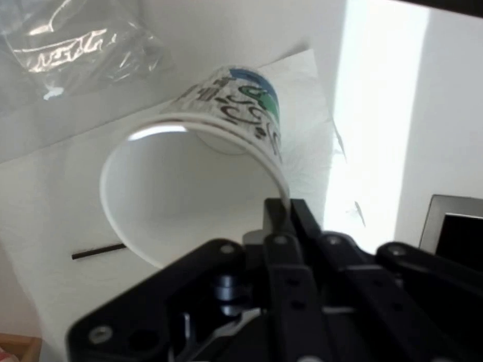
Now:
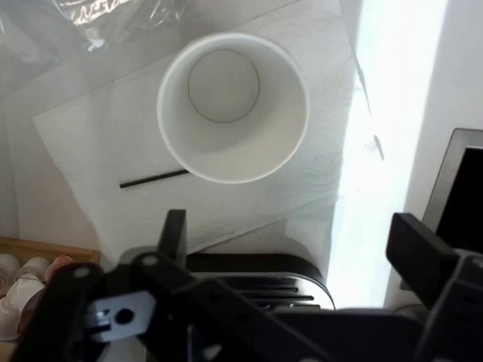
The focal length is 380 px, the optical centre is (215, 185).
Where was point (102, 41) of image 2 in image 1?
[61, 89]
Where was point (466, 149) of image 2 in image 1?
[445, 216]
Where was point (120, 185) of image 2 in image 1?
[72, 256]
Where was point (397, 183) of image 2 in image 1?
hidden
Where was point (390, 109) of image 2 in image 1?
[370, 174]
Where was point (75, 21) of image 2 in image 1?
[31, 69]
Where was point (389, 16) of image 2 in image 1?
[365, 81]
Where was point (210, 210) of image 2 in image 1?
hidden
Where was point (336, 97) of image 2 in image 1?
[315, 160]
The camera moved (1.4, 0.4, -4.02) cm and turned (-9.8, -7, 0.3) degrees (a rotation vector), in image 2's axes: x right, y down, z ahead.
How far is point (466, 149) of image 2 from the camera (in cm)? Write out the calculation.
Same point in image 1: (445, 216)
Lens distortion: small
Corrected for the turn = (445, 216) rotated by (9.8, 7, -0.3) degrees = (514, 149)
Shift in x = 514 - 466 = 48 px
Pixels from centre = 514 - 215 = 299 px
Depth = (focal length × move right - pixels from centre × move ahead) / shift = (380 × 1.4 - 299 × (-4.02)) / 48 = (532 - (-1201.98)) / 48 = 1733.98 / 48 = 36.1 cm
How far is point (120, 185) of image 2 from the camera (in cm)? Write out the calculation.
Same point in image 1: (72, 256)
Lens distortion: small
Corrected for the turn = (72, 256) rotated by (9.8, 7, -0.3) degrees = (125, 189)
Shift in x = 125 - 120 = 5 px, too small to triangulate
Depth ≈ 36.8 cm
